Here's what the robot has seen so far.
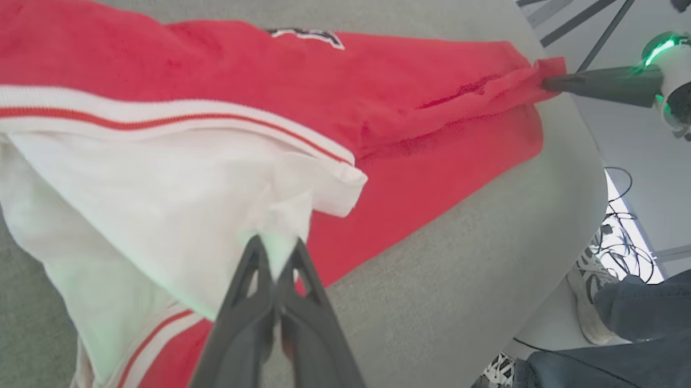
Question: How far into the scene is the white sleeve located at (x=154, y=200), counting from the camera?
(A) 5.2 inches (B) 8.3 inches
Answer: A

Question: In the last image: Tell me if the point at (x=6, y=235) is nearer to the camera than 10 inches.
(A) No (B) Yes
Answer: B

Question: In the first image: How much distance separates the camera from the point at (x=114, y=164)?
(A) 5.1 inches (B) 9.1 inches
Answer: A

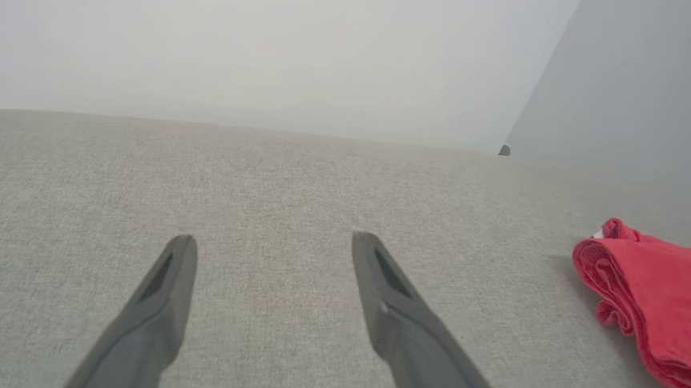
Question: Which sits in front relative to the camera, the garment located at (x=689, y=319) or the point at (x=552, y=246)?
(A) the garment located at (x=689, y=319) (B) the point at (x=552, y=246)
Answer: A

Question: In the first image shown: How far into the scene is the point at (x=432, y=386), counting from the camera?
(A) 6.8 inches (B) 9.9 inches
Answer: B

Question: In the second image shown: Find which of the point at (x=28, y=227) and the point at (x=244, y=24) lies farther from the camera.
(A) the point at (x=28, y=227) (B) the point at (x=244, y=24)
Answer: B

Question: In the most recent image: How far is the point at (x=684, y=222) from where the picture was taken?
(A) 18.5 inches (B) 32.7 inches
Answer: A

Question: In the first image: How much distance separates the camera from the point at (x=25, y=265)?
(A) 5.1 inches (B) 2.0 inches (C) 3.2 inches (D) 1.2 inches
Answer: A

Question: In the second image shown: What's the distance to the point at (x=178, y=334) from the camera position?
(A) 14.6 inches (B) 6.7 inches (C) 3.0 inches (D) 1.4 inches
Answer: C

